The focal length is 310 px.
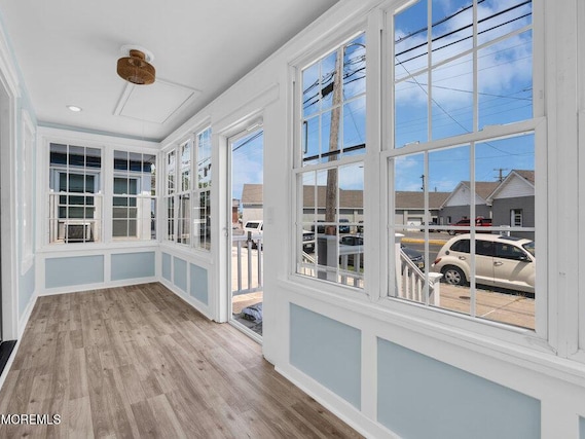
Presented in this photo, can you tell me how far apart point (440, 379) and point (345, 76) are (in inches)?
73.3

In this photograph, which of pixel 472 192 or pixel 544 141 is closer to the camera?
pixel 544 141

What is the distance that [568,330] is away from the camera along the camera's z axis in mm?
1130

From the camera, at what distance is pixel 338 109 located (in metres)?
2.13

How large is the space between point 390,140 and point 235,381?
2.07 meters

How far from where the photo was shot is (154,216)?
5732 mm

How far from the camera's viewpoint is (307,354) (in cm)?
229

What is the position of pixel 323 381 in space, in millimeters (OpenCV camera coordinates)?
(211, 1117, 2150)

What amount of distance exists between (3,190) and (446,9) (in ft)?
12.3

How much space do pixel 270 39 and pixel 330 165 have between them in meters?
1.23

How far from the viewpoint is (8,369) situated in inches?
98.7

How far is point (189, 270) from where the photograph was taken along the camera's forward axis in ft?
14.4

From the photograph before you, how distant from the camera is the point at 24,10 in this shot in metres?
2.17

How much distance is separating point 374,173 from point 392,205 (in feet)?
0.69

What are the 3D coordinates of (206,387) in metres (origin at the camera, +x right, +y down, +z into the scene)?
(-0.65, 1.26, 2.33)

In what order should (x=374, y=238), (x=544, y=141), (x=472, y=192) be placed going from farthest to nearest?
(x=374, y=238), (x=472, y=192), (x=544, y=141)

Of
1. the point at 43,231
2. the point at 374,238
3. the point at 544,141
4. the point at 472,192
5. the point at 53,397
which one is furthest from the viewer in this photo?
the point at 43,231

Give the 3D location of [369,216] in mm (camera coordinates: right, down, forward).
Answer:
(452, -18, 1840)

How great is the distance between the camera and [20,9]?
2.15 m

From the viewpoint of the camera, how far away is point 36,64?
2.91 meters

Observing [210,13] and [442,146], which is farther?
[210,13]

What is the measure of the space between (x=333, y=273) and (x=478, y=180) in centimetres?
112
